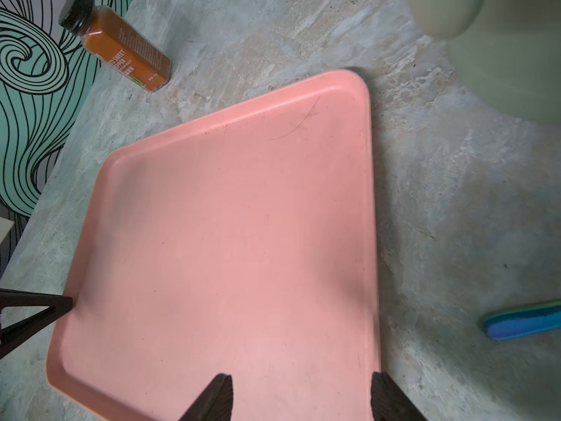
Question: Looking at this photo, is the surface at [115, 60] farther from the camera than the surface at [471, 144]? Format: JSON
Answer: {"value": true}

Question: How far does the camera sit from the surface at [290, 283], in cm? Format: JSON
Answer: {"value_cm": 16.7}

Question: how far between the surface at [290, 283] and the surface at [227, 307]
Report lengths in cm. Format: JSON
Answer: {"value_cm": 6.2}

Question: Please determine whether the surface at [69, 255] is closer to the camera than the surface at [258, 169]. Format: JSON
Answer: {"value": false}

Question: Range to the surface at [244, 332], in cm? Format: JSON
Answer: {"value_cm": 18.2}

